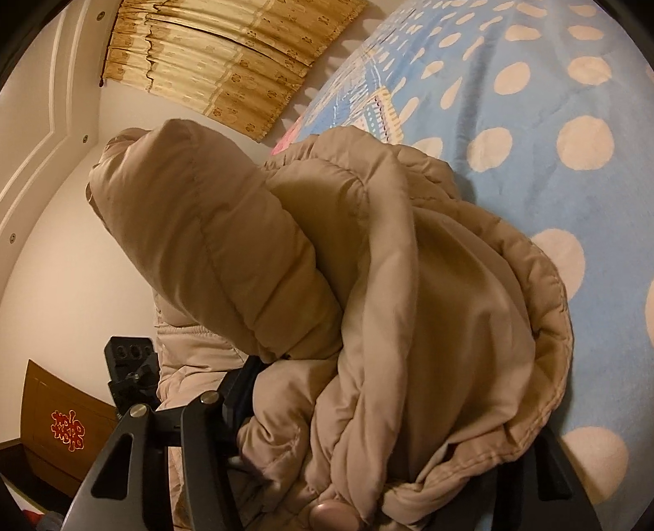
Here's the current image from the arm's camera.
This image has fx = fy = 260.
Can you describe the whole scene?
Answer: A bunched-up beige padded garment is in front of the camera, with dark gripper parts around its lower side. A blue bed cover with pale dots fills the right, while a gold patterned curtain, pale walls and a brown box are on the other side. It looks like a bedroom.
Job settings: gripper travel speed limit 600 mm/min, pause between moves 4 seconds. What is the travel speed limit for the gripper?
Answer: 600 mm/min
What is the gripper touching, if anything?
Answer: The gripper appears to be touching the beige padded garment.
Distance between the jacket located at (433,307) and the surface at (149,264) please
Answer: ~88 mm
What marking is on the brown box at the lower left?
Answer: It has a red emblem that looks like a stylised Chinese character.
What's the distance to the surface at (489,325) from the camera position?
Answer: ~59 mm
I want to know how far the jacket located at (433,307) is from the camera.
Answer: ~63 mm
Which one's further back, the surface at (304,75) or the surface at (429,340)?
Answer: the surface at (304,75)
